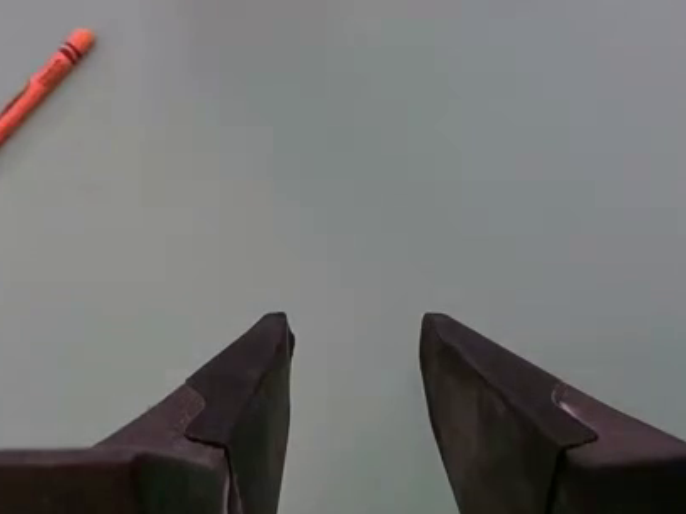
real distance point 278,472 to point 90,17: 0.265 meters
depth gap point 278,472 vs point 548,428: 0.026 meters
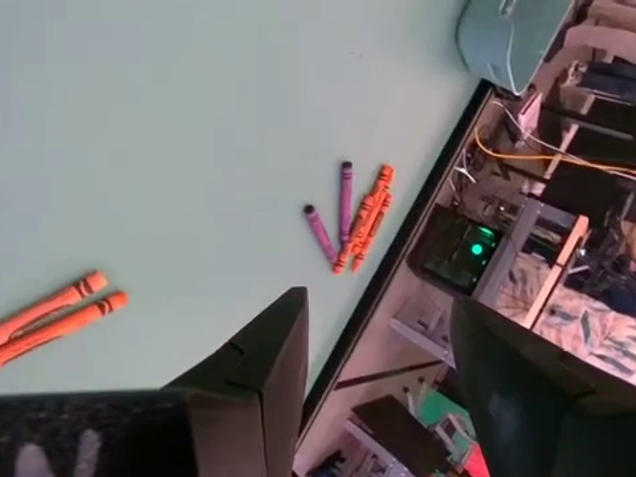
real distance point 475,231 to point 484,114: 2.082 meters
depth gap point 475,231 vs point 349,220: 2.048 meters
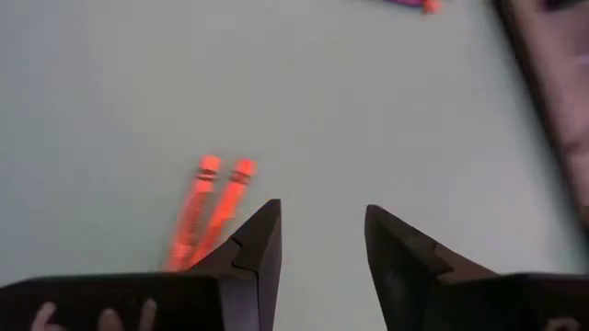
real distance point 216,225 to point 281,43: 0.119 meters
depth gap point 281,43 vs point 216,225: 0.038 meters
